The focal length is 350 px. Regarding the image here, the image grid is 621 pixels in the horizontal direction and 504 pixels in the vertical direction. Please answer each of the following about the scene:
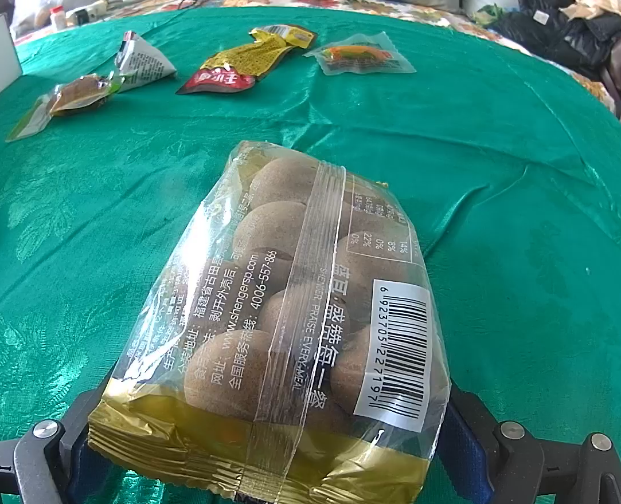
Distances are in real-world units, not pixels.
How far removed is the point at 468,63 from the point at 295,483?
42.4cm

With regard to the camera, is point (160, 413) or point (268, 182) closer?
point (160, 413)

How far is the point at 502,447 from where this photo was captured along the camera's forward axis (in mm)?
66

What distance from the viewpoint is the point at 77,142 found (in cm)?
19.7

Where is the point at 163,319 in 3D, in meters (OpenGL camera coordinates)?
(-0.034, -0.016, -0.076)

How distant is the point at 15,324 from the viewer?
0.111m

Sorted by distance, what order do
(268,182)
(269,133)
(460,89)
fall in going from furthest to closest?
1. (460,89)
2. (269,133)
3. (268,182)

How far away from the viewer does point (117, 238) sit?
0.146 meters

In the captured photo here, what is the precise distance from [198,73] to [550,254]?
274 mm

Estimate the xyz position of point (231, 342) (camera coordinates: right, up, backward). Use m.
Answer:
(-0.016, -0.019, -0.070)

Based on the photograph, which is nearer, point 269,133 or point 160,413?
point 160,413

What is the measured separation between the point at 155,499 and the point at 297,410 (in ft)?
0.210

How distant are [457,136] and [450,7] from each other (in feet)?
3.729

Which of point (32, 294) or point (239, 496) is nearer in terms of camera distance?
point (239, 496)

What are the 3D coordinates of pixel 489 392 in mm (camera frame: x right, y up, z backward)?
(68, -51, -112)

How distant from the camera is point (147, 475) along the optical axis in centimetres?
6.1

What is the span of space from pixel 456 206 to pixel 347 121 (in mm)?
92

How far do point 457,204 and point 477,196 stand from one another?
2.0 centimetres

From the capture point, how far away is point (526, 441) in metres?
0.065

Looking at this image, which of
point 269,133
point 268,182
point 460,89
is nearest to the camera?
point 268,182

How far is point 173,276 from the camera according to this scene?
84mm

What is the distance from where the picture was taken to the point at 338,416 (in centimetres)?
6.5

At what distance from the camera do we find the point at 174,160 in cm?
18.4
